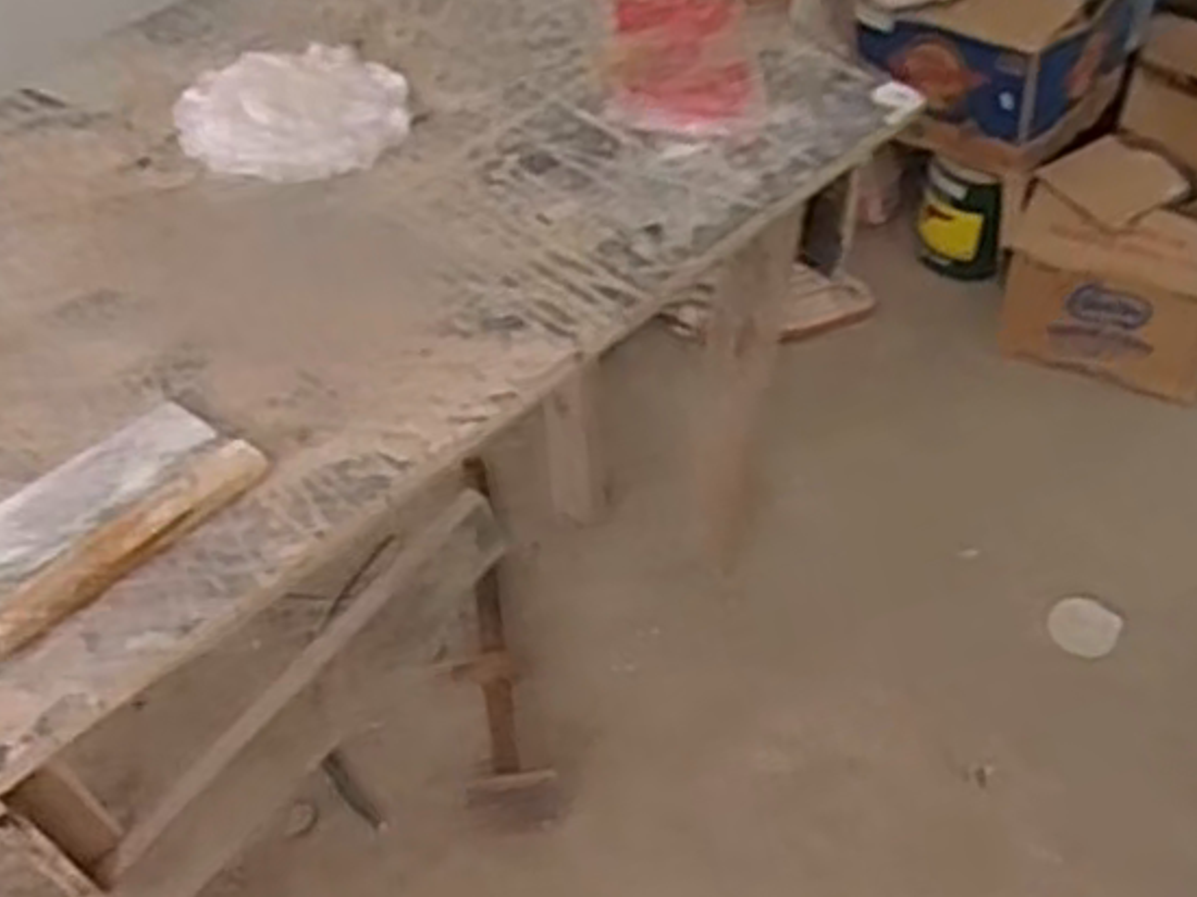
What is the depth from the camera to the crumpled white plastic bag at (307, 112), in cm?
111.5
